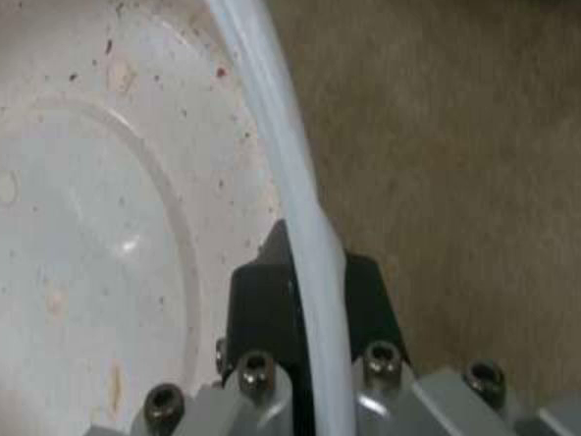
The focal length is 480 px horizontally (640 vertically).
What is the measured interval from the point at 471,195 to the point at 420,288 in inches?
4.84

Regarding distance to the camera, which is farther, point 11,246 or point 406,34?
point 406,34

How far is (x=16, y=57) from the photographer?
0.179 metres

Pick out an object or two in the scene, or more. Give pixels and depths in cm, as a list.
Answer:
- white container (31, 228): 18.8 cm

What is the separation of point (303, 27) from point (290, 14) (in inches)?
1.07

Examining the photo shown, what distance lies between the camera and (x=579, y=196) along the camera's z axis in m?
0.643

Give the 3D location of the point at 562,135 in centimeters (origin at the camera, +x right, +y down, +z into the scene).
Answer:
(35.3, -8.1, 64.3)

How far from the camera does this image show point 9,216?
0.619ft

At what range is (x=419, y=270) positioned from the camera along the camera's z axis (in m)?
0.716

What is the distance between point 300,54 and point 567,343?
1.579 ft

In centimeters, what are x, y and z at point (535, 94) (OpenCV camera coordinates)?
(32.2, -12.2, 65.0)

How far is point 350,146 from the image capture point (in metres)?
0.736

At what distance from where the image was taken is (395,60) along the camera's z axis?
70.0cm

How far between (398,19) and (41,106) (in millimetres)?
597

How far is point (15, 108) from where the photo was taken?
18.5cm

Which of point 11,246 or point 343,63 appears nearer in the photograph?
point 11,246

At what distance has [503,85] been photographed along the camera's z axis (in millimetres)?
660
